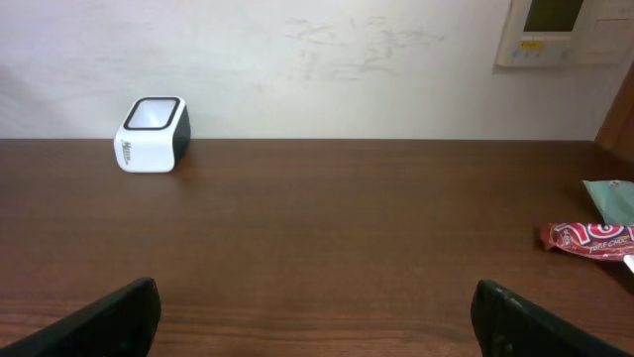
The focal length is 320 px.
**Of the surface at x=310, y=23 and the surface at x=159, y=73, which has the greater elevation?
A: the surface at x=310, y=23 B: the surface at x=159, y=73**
A

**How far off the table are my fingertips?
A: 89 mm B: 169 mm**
B

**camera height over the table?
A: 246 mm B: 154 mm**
A

